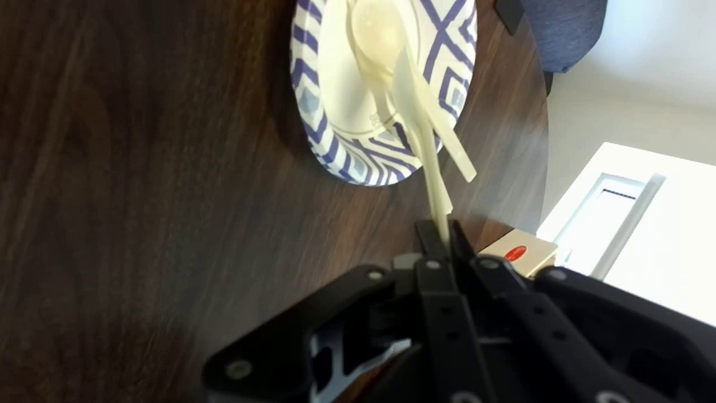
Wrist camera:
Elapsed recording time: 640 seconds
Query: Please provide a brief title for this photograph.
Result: Robotic Gripper at a Dark Wooden Table
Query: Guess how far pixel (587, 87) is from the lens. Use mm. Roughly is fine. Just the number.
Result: 1590
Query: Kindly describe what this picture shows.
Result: The picture shows a black gripper over a dark wooden table, with pale plastic utensils resting on a white paper dish patterned in blue, and a tan box with a red mark near the table's edge.
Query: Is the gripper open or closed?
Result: The gripper appears to be closed, or very nearly so.
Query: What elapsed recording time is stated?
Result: The stated elapsed recording time is 640 seconds.
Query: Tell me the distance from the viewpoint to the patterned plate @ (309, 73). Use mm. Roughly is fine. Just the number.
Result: 190
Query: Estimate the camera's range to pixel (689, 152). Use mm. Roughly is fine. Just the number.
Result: 1312
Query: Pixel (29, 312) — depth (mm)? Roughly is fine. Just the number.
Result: 179
